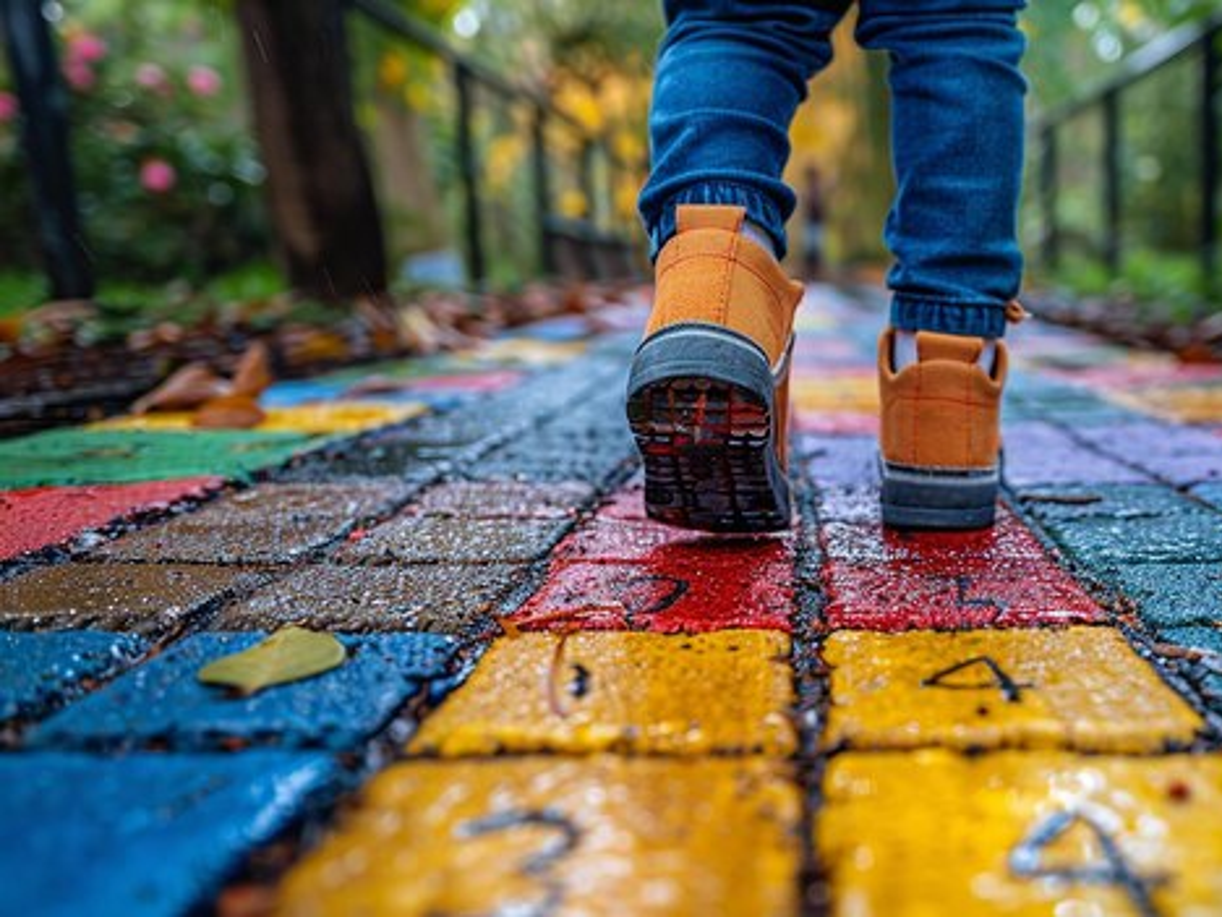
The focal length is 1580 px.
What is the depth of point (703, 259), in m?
0.79
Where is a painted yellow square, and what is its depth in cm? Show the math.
Location: (622, 696)
Edge pixels: (426, 719), (792, 685)
Size in the image = √((792 − 426)² + (719 − 685)²) = 368 px
Physical size ≈ 14.2 cm
Distance from the camera = focal length × physical size ÷ size in the image = 1580 × 14.2 ÷ 368 = 61.0 cm
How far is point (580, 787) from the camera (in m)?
0.54
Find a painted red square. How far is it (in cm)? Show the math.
Location: (669, 589)
Edge pixels: (523, 604), (792, 581)
Size in the image = √((792 − 523)² + (604 − 581)²) = 270 px
Physical size ≈ 12.7 cm
Distance from the camera = focal length × physical size ÷ size in the image = 1580 × 12.7 ÷ 270 = 74.3 cm
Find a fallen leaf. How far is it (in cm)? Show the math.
Location: (275, 662)
Edge pixels: (199, 680), (343, 646)
Size in the image = √((343 − 199)² + (680 − 646)²) = 148 px
Physical size ≈ 5.9 cm
Distance from the camera = focal length × physical size ÷ size in the image = 1580 × 5.9 ÷ 148 = 63.0 cm
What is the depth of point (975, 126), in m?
0.85
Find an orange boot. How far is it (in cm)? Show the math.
Location: (716, 380)
Edge pixels: (714, 529), (716, 207)
Size in the image = √((716 − 714)² + (529 − 207)²) = 322 px
Physical size ≈ 15.6 cm
Distance from the camera = focal length × physical size ÷ size in the image = 1580 × 15.6 ÷ 322 = 76.5 cm
